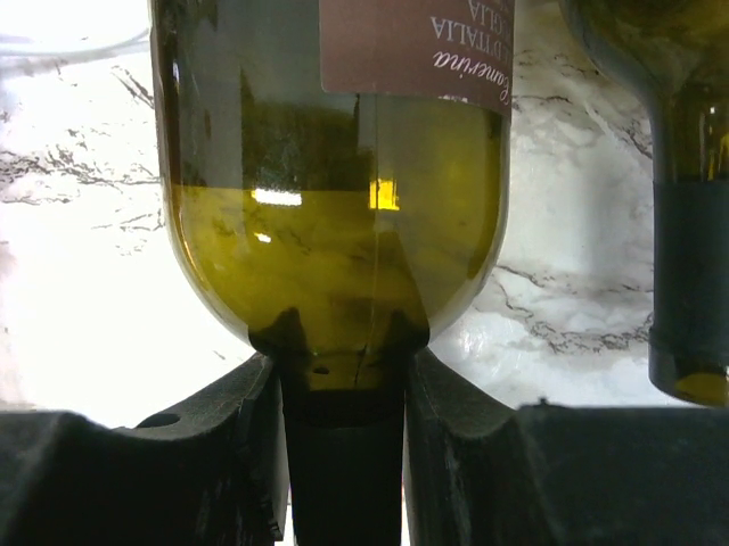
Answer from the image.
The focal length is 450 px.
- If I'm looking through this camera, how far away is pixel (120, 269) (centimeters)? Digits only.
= 17.7
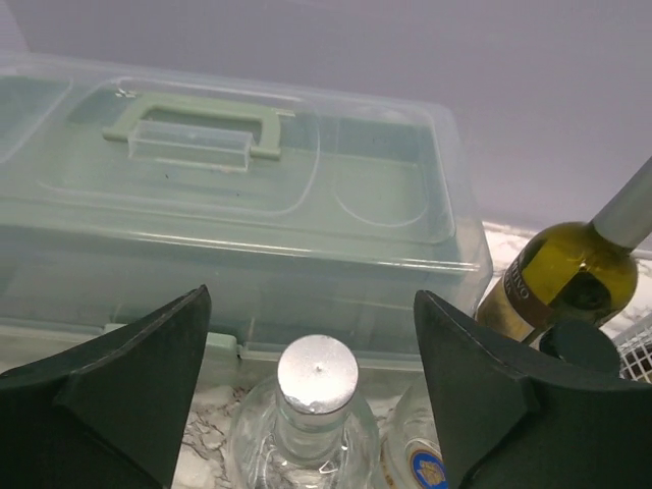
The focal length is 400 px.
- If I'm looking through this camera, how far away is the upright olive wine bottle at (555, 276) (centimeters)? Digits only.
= 26.9
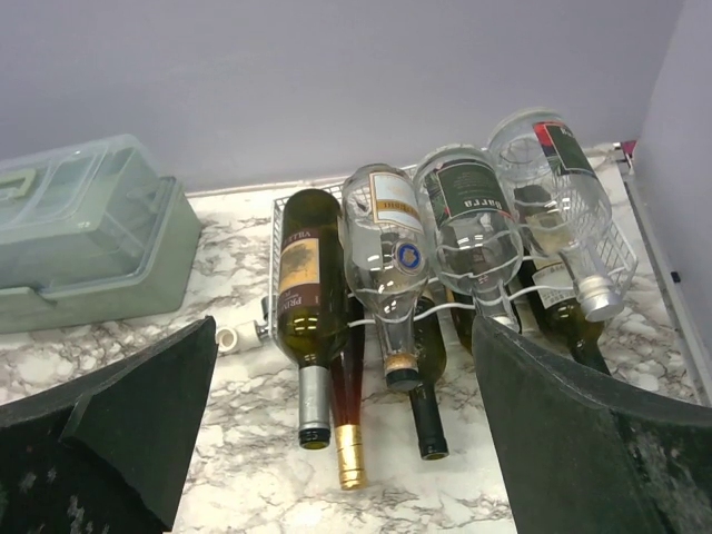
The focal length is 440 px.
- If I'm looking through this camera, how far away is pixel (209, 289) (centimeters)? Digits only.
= 70.4
